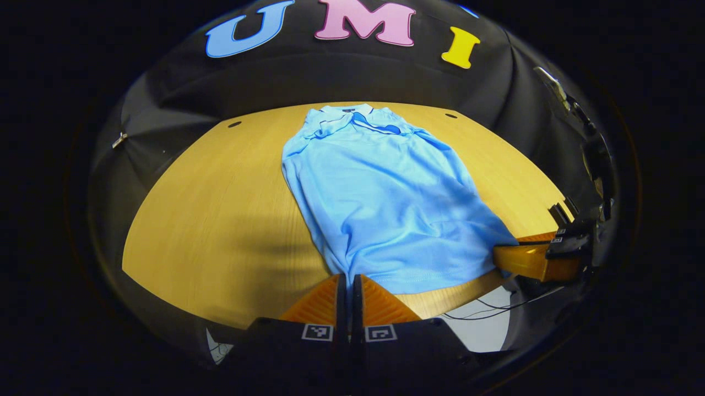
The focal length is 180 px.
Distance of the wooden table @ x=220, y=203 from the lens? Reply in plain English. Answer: The estimated depth of the wooden table @ x=220, y=203 from the camera is 19.6 centimeters.
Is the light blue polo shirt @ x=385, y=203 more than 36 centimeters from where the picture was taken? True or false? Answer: false
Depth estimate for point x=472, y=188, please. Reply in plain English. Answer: The camera depth at point x=472, y=188 is 21.4 centimeters.
